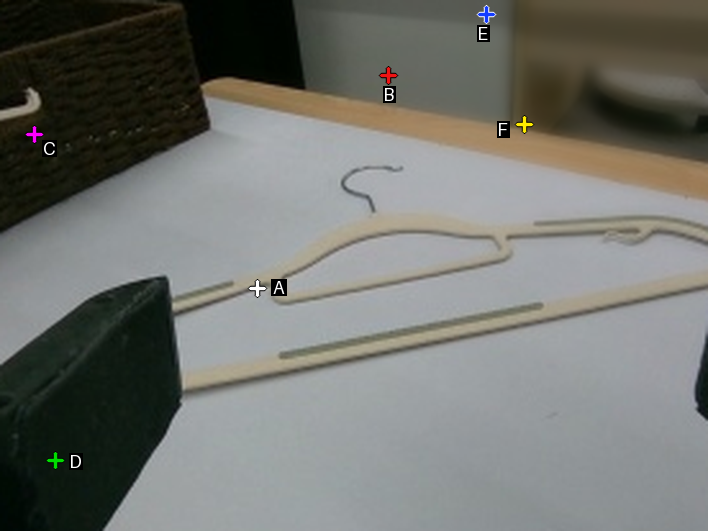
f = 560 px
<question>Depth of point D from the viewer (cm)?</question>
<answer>Approximately 6.5 centimeters.</answer>
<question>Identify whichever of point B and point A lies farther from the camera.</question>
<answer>Point B sits farther back.</answer>
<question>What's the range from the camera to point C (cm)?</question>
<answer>Maybe 44.5 centimeters.</answer>
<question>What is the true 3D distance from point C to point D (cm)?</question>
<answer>Estimated: 45.3 centimeters.</answer>
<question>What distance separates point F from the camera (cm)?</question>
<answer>I'd say 158.0 centimeters.</answer>
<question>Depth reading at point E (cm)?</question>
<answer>Roughly 142.7 centimeters.</answer>
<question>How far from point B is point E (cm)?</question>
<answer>They're about 37.5 centimeters apart.</answer>
